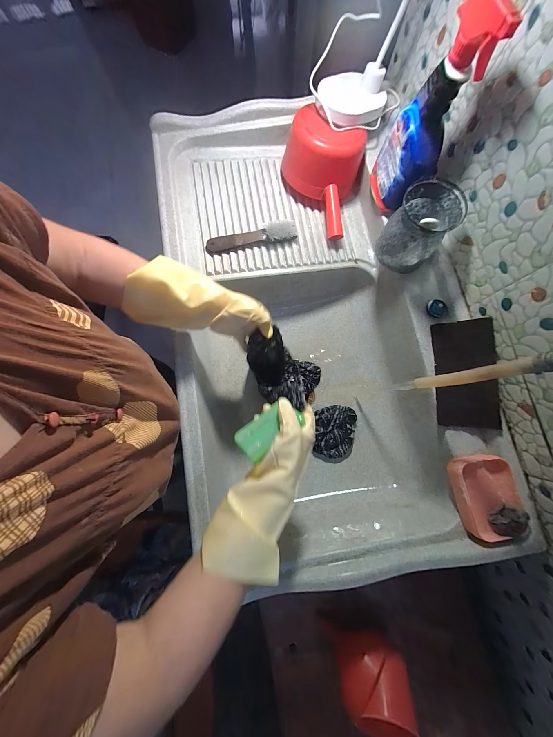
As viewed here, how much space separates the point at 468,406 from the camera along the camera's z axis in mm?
446

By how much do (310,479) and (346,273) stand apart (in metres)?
0.51

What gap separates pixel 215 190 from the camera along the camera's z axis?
1.959ft

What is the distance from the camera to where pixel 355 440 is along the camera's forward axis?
2.099 ft

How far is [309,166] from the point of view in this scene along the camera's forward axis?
1.754 feet

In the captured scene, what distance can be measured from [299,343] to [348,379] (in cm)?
16.4

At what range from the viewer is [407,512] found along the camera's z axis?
1.672 ft

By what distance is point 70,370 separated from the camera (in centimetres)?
21.2

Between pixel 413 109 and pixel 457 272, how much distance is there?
276mm

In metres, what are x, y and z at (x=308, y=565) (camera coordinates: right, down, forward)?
(0.053, 0.325, 0.424)

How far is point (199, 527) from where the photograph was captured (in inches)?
16.89

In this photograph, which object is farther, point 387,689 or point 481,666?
point 481,666

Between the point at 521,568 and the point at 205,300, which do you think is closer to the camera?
the point at 205,300

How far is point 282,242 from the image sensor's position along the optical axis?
1.879 ft

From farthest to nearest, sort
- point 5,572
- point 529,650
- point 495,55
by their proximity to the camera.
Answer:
point 529,650
point 495,55
point 5,572

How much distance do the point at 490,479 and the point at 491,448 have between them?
0.05 metres

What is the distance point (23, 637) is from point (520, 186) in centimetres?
67.0

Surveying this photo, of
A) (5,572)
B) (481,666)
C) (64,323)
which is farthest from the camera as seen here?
(481,666)

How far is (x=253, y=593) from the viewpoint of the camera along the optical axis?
0.41m

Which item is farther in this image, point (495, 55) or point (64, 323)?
point (495, 55)

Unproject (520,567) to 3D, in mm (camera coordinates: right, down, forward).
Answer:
(437, 354, 460)

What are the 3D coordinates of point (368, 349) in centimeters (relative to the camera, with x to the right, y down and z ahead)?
(24.2, -5.3, 65.9)

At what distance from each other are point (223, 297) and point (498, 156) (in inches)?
18.05
